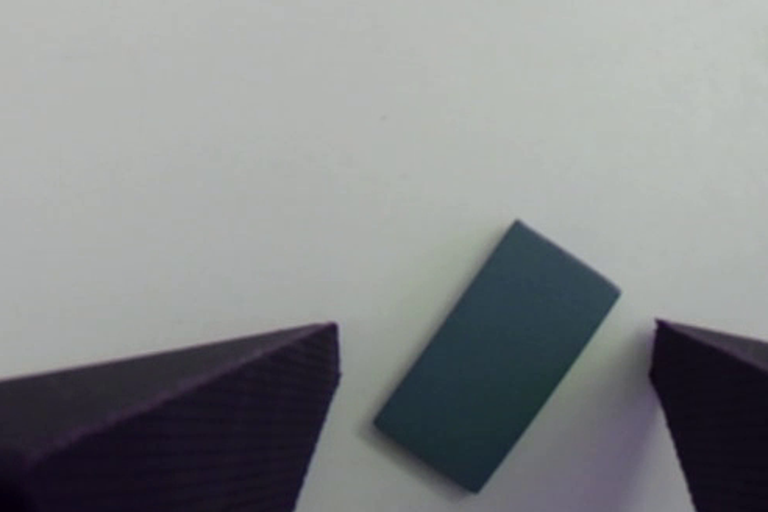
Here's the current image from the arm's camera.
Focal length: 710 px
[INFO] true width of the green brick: 22 millimetres
